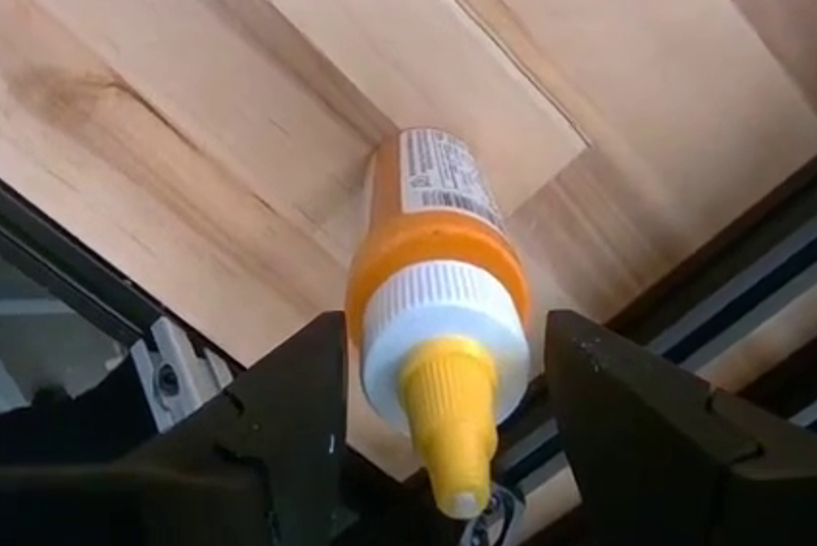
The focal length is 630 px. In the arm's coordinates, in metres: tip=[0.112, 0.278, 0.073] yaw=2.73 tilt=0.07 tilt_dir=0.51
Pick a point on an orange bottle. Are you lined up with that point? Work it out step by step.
Orange bottle: at (430, 288)
Spot straight below the gripper: (459, 333)
Gap right in the picture ≈ -0.005 m
Gap up in the picture ≈ 0.014 m
Picture right, in the arm's axes = (cos(yaw), sin(yaw)) = (cos(2.73), sin(2.73)) = (-0.916, 0.400)
Picture up, in the arm's axes = (-sin(yaw), cos(yaw)) = (-0.400, -0.916)
Move = gap right × picture right + gap up × picture up = -0.005 × (-0.916, 0.400) + 0.014 × (-0.400, -0.916) = (-0.001, -0.015) m
Goal = tip + move = (0.112, 0.278) + (-0.001, -0.015) = (0.111, 0.263) m
Distance to move = √((-0.001)² + (-0.015)²) = 0.015 m
Lined up (within 0.02 m)? 0.015 < 0.02, so yes
